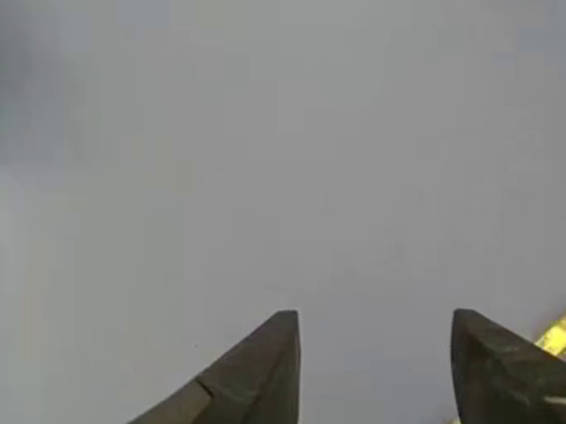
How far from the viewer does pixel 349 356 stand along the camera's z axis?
180mm

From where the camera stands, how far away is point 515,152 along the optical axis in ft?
0.608

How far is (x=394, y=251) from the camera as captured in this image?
0.186 metres

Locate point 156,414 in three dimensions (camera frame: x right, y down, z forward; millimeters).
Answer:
(-15, 24, 65)

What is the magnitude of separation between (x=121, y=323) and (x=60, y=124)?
90mm

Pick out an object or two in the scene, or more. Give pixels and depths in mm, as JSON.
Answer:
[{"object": "yellow crayon", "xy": [561, 338], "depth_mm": 159}]

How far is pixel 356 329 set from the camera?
0.598 ft

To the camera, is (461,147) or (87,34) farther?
(87,34)

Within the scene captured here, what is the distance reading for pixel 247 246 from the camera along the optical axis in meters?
0.201

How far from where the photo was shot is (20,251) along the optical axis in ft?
0.740

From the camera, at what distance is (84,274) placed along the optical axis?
215 mm

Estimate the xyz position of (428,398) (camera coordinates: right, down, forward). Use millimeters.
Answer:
(47, 60, 170)

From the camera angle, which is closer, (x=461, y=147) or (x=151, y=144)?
(x=461, y=147)

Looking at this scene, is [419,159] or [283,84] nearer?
[419,159]

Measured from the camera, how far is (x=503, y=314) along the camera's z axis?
0.171 metres

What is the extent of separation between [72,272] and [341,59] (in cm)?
13.3

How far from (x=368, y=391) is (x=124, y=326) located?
0.093 metres

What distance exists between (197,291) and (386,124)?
3.64 inches
